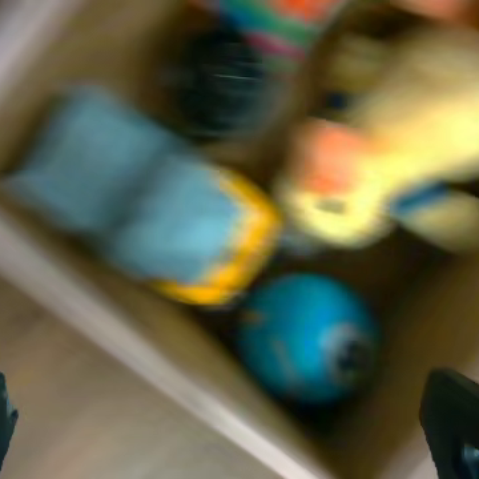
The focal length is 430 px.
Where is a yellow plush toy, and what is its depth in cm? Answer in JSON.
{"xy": [442, 120], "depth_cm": 16.7}
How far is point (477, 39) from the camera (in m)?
0.168
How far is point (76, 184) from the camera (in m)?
0.157
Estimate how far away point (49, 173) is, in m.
0.157
